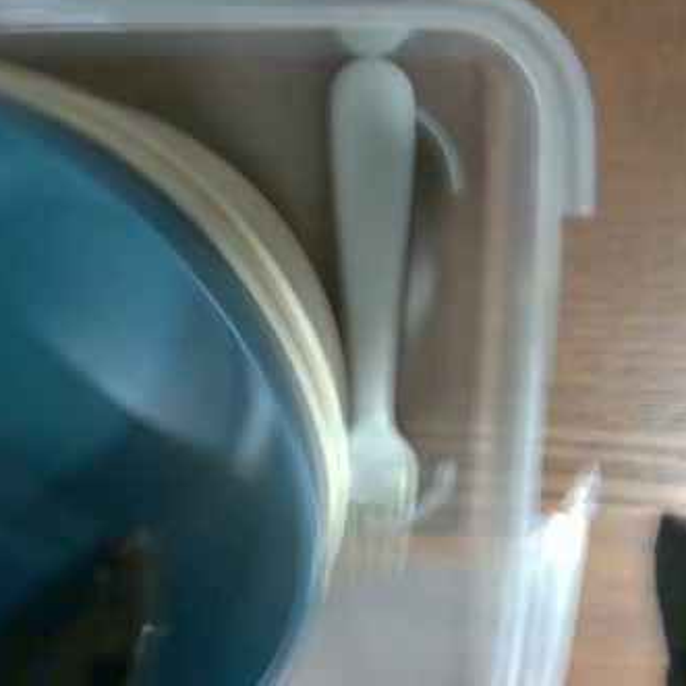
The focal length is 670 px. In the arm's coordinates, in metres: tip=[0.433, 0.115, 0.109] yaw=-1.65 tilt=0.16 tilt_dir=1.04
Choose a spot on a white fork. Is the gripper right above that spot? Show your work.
White fork: pixel (372, 88)
Where the gripper would land: (443, 292)
Offset right in the picture: about -0.021 m
Offset up in the picture: about 0.059 m
Picture right, in the arm's axes = (cos(yaw), sin(yaw)) = (cos(-1.65), sin(-1.65)) = (-0.079, -0.997)
Picture up, in the arm's axes = (-sin(yaw), cos(yaw)) = (0.997, -0.079)
Move = offset right * picture right + offset up * picture up = -0.021 * (-0.079, -0.997) + 0.059 * (0.997, -0.079) = (0.060, 0.016) m
New position = tip + move = (0.433, 0.115) + (0.060, 0.016) = (0.493, 0.131) m
Distance to move = sqrt(0.060^2 + 0.016^2) = 0.062 m
Lined up (within 0.02 m)? 0.062 >= 0.02, so no
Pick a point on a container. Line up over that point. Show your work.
Container: pixel (214, 50)
Where the gripper would land: (443, 292)
Offset right in the picture: about -0.066 m
Offset up in the picture: about 0.068 m
Picture right, in the arm's axes = (cos(yaw), sin(yaw)) = (cos(-1.65), sin(-1.65)) = (-0.079, -0.997)
Picture up, in the arm's axes = (-sin(yaw), cos(yaw)) = (0.997, -0.079)
Move = offset right * picture right + offset up * picture up = -0.066 * (-0.079, -0.997) + 0.068 * (0.997, -0.079) = (0.073, 0.060) m
New position = tip + move = (0.433, 0.115) + (0.073, 0.060) = (0.506, 0.175) m
Distance to move = sqrt(0.073^2 + 0.060^2) = 0.094 m
Lined up to begin with (within 0.02 m)? 0.094 >= 0.02, so no
